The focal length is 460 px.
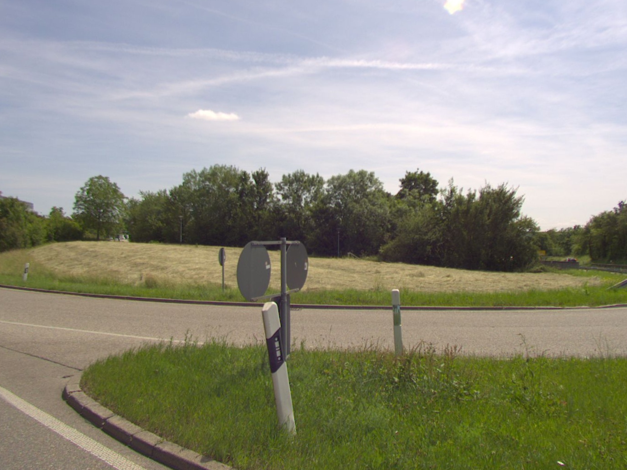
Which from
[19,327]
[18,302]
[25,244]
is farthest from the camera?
[25,244]

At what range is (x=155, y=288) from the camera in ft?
57.0

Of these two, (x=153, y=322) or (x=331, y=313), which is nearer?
(x=153, y=322)

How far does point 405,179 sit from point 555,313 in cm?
5632

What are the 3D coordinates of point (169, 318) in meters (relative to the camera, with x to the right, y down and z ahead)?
(-3.36, 1.90, 10.70)

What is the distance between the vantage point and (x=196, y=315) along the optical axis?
11.1 metres

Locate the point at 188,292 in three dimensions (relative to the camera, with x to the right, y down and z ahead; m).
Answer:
(-4.44, 1.97, 16.27)

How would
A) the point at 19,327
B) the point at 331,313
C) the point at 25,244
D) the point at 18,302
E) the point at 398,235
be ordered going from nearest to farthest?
the point at 19,327, the point at 331,313, the point at 18,302, the point at 398,235, the point at 25,244

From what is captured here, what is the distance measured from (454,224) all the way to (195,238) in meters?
39.7

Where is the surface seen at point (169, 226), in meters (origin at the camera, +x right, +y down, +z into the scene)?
(-24.32, -1.35, 77.52)

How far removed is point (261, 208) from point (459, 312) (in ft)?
170

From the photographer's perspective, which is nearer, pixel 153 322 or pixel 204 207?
pixel 153 322

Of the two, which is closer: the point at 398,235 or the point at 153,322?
the point at 153,322

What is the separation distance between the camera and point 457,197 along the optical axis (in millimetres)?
42120

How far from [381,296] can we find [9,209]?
240 ft

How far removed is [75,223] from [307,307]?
72.7 meters

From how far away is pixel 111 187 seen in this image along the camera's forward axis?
7453cm

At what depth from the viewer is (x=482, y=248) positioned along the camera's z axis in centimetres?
3974

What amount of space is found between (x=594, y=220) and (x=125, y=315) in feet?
280

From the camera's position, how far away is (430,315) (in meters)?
11.6

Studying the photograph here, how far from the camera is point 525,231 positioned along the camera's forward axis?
132 ft

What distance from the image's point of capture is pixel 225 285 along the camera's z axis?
1675cm

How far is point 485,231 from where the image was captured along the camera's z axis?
136ft
